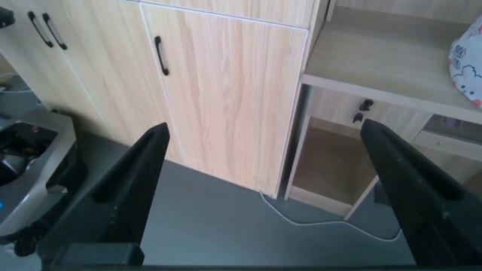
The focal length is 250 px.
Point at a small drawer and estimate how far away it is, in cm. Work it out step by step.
Pixel: (334, 105)
Endpoints: (309, 100), (422, 128)
Size in pixels = sqrt((422 - 309)^2 + (128 - 100)^2) = 116 px
True size ≈ 27.0 cm
Distance = focal length * true size / size in pixels = 250 * 27.0 / 116 = 58.2 cm
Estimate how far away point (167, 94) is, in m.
0.795
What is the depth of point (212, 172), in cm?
103.9
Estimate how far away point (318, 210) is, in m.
1.033
